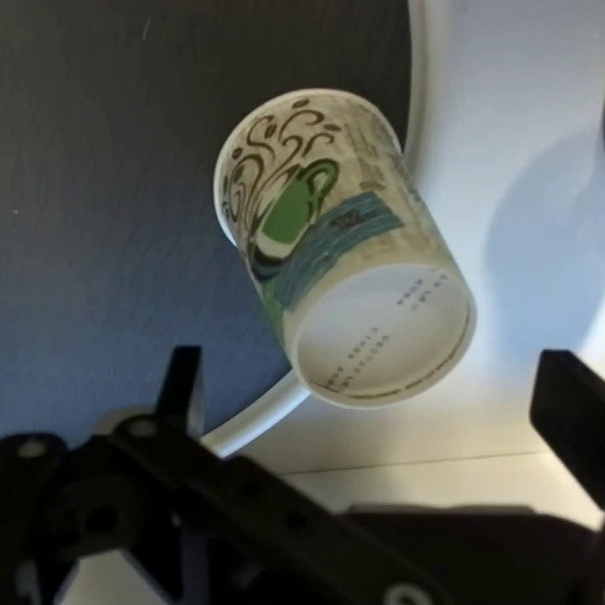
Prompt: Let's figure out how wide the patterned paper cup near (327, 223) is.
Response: I'd put it at 6.4 centimeters.

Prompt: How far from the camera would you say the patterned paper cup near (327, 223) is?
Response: Approximately 19.8 centimeters.

